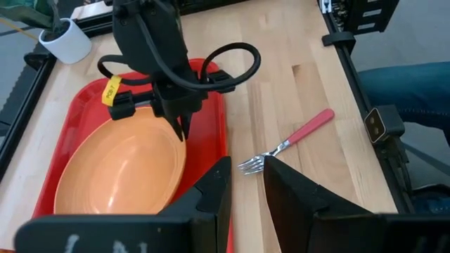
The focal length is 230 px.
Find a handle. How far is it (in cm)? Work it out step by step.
Position in the image: (325, 116)
Endpoints: (288, 140), (333, 111)
Size in the image = sqrt((333 - 288)^2 + (140 - 111)^2) = 54 px
Actual size: about 9.2 cm
Distance from the camera = focal length * actual size / size in the image = 230 * 9.2 / 54 = 39.2 cm
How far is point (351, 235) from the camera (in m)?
0.043
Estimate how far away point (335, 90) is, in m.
0.412
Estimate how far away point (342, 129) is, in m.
0.375
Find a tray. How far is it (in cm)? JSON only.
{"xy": [88, 114], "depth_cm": 51.7}
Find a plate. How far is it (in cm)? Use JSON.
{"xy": [121, 178], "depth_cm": 41.6}
